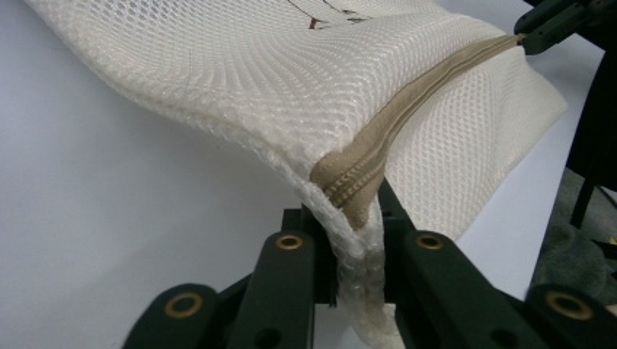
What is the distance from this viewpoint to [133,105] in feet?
0.413

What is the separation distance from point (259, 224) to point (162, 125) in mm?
55

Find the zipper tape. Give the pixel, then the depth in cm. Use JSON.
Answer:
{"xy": [357, 181], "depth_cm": 7.7}

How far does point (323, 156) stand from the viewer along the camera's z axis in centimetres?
7.5

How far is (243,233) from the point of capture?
4.69 inches

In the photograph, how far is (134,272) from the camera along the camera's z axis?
100 mm

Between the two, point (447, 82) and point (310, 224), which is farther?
point (447, 82)

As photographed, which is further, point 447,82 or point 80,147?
point 447,82

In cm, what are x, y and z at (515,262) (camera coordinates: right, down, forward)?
(9.6, 4.0, 14.5)

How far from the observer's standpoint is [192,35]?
153 millimetres

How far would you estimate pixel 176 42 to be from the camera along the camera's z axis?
0.469 ft

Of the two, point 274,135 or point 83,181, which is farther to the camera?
point 83,181

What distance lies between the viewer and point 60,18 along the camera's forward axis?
0.117 metres

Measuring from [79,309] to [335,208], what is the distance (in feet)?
0.263

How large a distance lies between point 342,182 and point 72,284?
8.6 cm

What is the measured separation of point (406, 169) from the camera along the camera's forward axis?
0.120m

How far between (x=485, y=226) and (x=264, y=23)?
16.0 centimetres

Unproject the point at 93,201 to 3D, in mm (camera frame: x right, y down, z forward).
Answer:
(-74, 9, 108)
